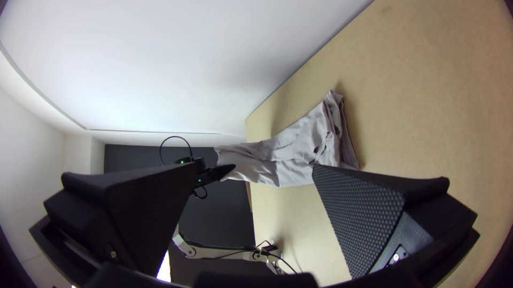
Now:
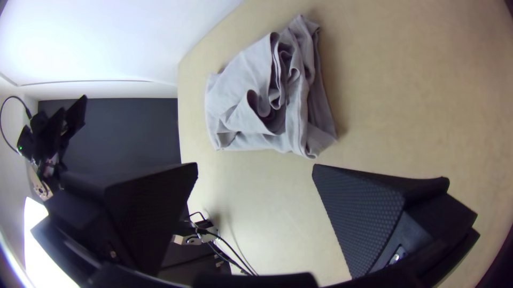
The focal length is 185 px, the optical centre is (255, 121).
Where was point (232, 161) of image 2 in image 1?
[294, 195]
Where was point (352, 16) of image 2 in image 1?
[362, 86]
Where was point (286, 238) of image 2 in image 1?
[332, 247]
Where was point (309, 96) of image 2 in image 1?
[340, 145]
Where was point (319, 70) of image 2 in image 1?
[345, 127]
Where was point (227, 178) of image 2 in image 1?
[290, 208]
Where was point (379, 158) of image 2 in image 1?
hidden
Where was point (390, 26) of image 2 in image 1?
[384, 90]
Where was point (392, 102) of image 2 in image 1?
[389, 142]
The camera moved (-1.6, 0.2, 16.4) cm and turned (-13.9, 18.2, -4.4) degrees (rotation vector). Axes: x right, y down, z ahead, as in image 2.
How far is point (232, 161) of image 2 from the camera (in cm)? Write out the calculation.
Same point in image 1: (294, 195)
Lens distortion: too large to triangulate
Estimated depth ≈ 44.4 cm
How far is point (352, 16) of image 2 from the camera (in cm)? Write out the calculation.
Same point in image 1: (362, 86)
Lens distortion: too large to triangulate
Estimated depth ≈ 20.2 cm
